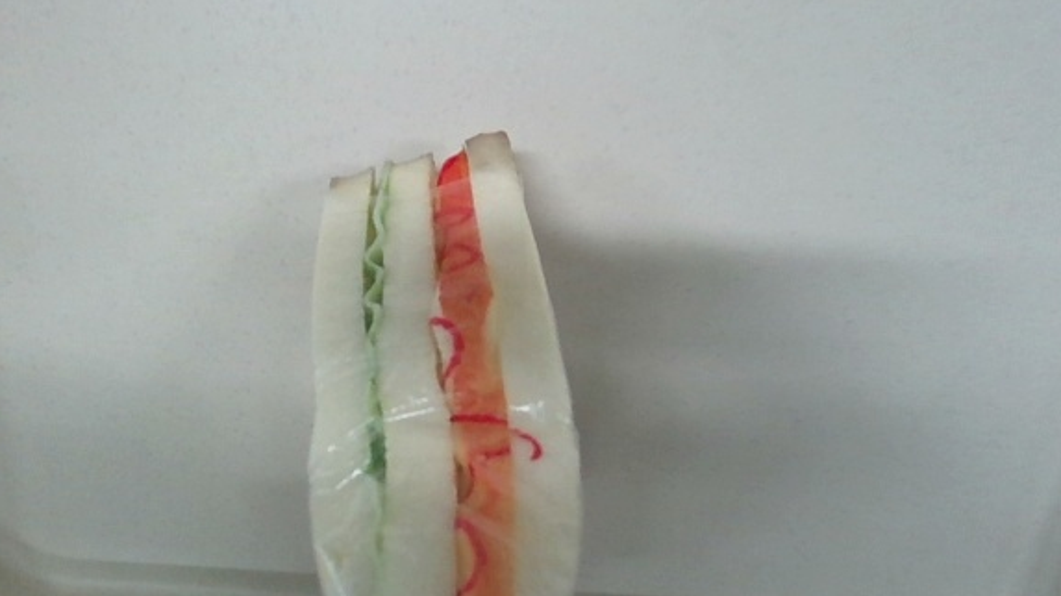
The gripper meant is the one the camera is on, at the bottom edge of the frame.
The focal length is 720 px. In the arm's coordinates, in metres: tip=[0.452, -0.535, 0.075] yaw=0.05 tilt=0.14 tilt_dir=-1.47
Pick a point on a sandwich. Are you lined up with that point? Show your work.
Sandwich: pixel (449, 461)
Spot straight below the gripper: (453, 587)
Gap right in the image: about 0.002 m
Gap up in the image: about 0.038 m
Image right, in the arm's axes = (cos(yaw), sin(yaw)) = (cos(0.05), sin(0.05)) = (0.999, 0.050)
Image up, in the arm's axes = (-sin(yaw), cos(yaw)) = (-0.050, 0.999)
Move = gap right * image right + gap up * image up = 0.002 * (0.999, 0.050) + 0.038 * (-0.050, 0.999) = (0.000, 0.038) m
Target = tip + move = (0.452, -0.535) + (0.000, 0.038) = (0.452, -0.497) m
Length of the move = sqrt(0.000^2 + 0.038^2) = 0.038 m
Lined up (within 0.02 m)? 0.038 >= 0.02, so no
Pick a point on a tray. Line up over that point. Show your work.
Tray: pixel (797, 182)
Spot straight below the gripper: (453, 587)
Gap right in the image: about 0.097 m
Gap up in the image: about 0.084 m
Image right, in the arm's axes = (cos(yaw), sin(yaw)) = (cos(0.05), sin(0.05)) = (0.999, 0.050)
Image up, in the arm's axes = (-sin(yaw), cos(yaw)) = (-0.050, 0.999)
Move = gap right * image right + gap up * image up = 0.097 * (0.999, 0.050) + 0.084 * (-0.050, 0.999) = (0.093, 0.089) m
Target = tip + move = (0.452, -0.535) + (0.093, 0.089) = (0.545, -0.446) m
Length of the move = sqrt(0.093^2 + 0.089^2) = 0.129 m
Lined up before moving (within 0.02 m)? 0.129 >= 0.02, so no
